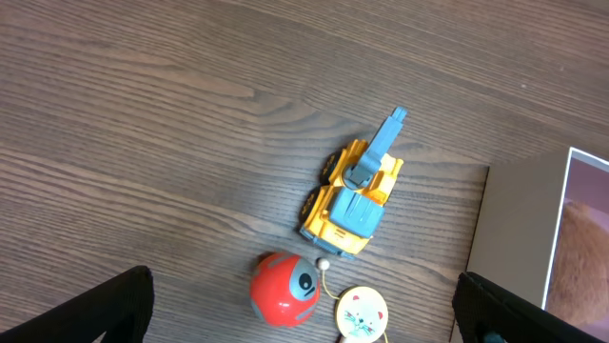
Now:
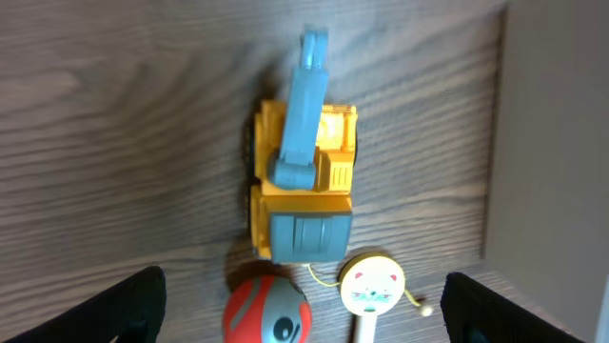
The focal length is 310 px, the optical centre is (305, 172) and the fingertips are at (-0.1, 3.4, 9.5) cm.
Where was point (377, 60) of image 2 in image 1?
[412, 160]
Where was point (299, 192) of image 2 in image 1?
[357, 188]
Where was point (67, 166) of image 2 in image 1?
[217, 131]
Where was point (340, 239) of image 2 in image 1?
[374, 219]
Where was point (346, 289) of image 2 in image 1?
[342, 306]
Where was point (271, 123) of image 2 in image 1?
[357, 147]
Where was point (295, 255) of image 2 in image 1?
[345, 217]
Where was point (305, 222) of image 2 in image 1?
[360, 197]
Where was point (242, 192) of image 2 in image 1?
[305, 196]
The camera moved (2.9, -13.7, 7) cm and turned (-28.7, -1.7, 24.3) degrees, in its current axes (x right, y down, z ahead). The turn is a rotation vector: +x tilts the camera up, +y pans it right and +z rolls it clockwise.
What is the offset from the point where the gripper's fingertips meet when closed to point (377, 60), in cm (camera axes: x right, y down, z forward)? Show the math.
Match in image 1: (412, 160)
Lens distortion: small
Without the rotation = (412, 160) rotated by (28.7, 1.7, -24.3) degrees = (390, -70)
Disparity in y = -70 − 60 = -130 px
Pixels from centre = -70 − 172 = -242 px
Depth = (focal length × move down − pixels from centre × move ahead) ÷ disparity = (310 × (-13.7) − (-242) × 7) ÷ (-130) = (-4247 − (-1694)) ÷ (-130) = -2553 ÷ (-130) = 19.6 cm
Right of the camera = (x − centre x) × depth ÷ focal length = (377 − 305) × 19.6 ÷ 310 = 4.6 cm
Down from the camera = (y − centre y) × depth ÷ focal length = (60 − 172) × 19.6 ÷ 310 = -7.1 cm
Offset = (right, down, depth) − fingertips = (4.6, -7.1, 19.6) − (-0.1, 3.4, 9.5) = (4.7, -10.5, 10.1) cm
If I closed now, would that point be between the fingertips? no
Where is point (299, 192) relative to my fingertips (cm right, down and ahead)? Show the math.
Match in image 1: (357, 188)
Lens distortion: small
Without the rotation = (357, 188) rotated by (28.7, 1.7, -24.3) degrees = (340, -3)
Disparity in y = -3 − 192 = -195 px
Pixels from centre = -3 − 172 = -175 px
Depth = (focal length × move down − pixels from centre × move ahead) ÷ disparity = (310 × (-13.7) − (-175) × 7) ÷ (-195) = (-4247 − (-1225)) ÷ (-195) = -3022 ÷ (-195) = 15.5 cm
Right of the camera = (x − centre x) × depth ÷ focal length = (299 − 305) × 15.5 ÷ 310 = -0.3 cm
Down from the camera = (y − centre y) × depth ÷ focal length = (192 − 172) × 15.5 ÷ 310 = 1.0 cm
Offset = (right, down, depth) − fingertips = (-0.3, 1.0, 15.5) − (-0.1, 3.4, 9.5) = (-0.2, -2.4, 6.0) cm
If I closed now, would that point be between the fingertips? no
